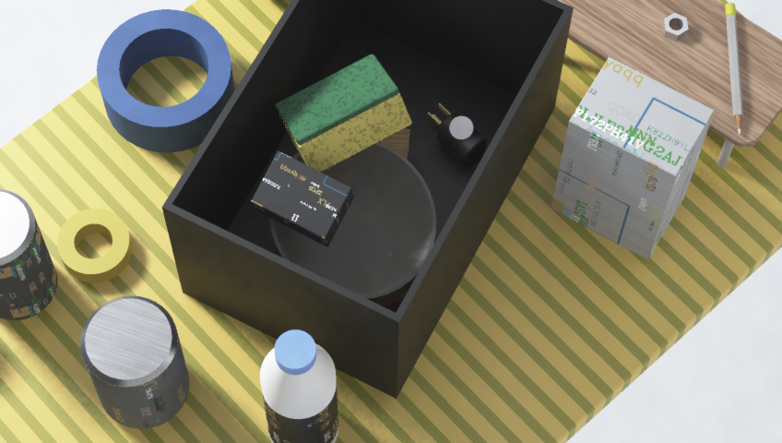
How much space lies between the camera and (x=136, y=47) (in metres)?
1.63

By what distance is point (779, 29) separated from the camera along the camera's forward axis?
9.052 ft

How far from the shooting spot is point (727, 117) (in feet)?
5.13

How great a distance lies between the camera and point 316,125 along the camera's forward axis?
146.7cm

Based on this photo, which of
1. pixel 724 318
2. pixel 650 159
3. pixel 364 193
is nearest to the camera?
pixel 650 159

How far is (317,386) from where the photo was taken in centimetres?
138.6

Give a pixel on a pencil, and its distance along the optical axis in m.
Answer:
(734,65), 1.576 m

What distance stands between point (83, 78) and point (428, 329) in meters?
1.31

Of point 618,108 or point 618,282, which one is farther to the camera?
point 618,282

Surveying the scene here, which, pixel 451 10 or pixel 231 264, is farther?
pixel 451 10

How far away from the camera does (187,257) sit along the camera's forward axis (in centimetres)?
148.6

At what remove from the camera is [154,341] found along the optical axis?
56.45 inches

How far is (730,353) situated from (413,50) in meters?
1.04

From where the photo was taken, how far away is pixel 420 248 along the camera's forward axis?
1530 millimetres

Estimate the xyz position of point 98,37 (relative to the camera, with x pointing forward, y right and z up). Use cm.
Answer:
(274.4, -42.6, 26.7)

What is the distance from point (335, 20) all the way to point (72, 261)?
0.30 metres

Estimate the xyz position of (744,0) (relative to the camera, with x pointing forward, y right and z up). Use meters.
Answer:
(2.779, 0.521, 0.325)

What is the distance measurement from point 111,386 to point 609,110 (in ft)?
1.43
